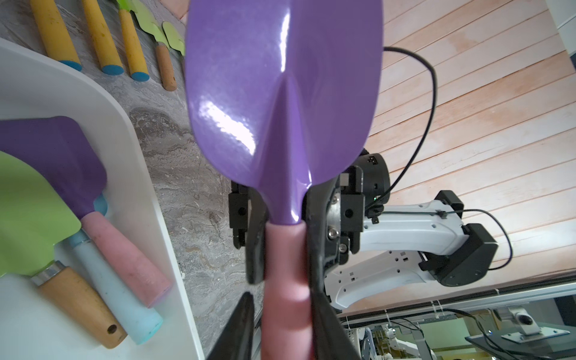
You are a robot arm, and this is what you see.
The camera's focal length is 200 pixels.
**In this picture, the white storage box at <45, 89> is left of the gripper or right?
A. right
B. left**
B

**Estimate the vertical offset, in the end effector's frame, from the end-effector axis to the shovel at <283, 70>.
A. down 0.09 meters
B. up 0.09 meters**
B

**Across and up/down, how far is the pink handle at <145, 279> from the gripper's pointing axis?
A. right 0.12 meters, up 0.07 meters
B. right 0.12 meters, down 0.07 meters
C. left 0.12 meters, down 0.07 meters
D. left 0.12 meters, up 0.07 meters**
C

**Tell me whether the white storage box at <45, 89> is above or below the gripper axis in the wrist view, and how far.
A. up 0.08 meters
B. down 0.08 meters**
A

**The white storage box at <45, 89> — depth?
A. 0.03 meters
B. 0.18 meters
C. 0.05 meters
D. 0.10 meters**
B

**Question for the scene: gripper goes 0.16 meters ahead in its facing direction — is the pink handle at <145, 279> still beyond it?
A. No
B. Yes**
A

